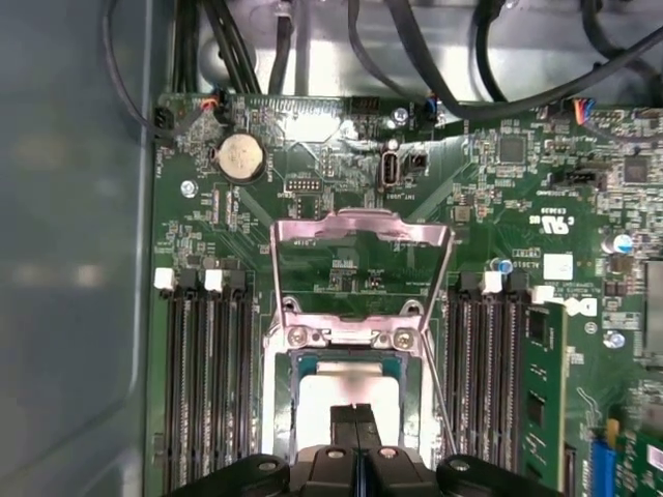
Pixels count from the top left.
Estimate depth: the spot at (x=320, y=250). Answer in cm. Roughly 18.6 cm.
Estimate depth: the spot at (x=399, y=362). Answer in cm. Roughly 17.9 cm.
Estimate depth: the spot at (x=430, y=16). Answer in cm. Roughly 20.2 cm.
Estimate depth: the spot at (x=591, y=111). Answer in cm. Roughly 18.9 cm.
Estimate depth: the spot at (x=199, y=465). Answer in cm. Roughly 18.1 cm.
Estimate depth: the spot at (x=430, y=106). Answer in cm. Roughly 16.8 cm.
